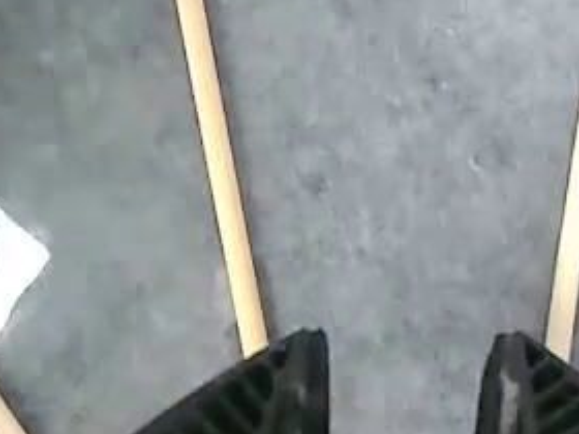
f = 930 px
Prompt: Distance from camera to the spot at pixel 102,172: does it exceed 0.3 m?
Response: no

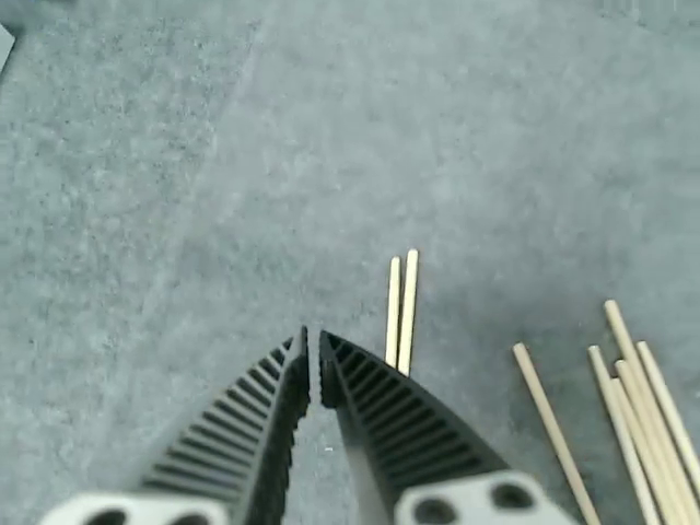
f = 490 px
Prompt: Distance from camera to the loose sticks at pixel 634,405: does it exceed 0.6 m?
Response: no

